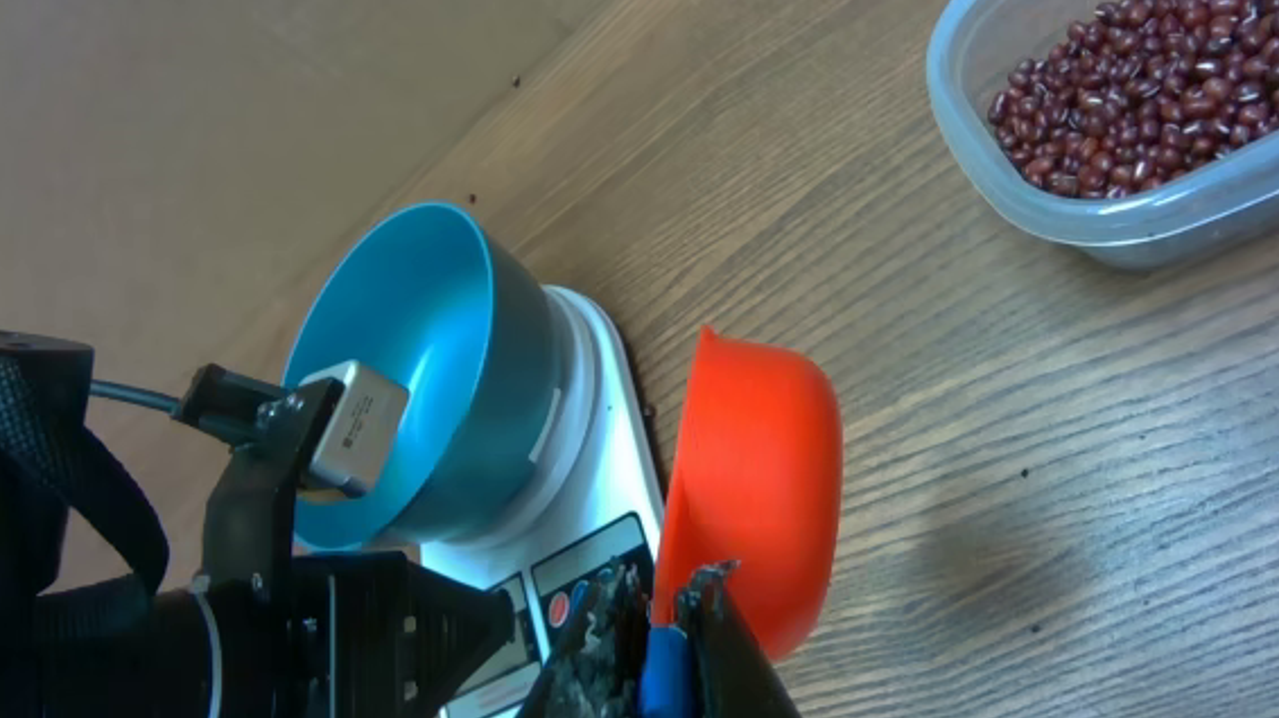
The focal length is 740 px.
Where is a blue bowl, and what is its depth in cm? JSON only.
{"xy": [428, 310], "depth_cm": 40.5}
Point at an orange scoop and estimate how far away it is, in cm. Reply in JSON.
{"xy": [755, 491], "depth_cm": 12.0}
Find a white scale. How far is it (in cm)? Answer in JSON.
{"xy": [584, 518], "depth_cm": 33.8}
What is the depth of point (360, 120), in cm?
55.4
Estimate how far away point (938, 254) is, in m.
0.30
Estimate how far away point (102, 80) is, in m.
0.49
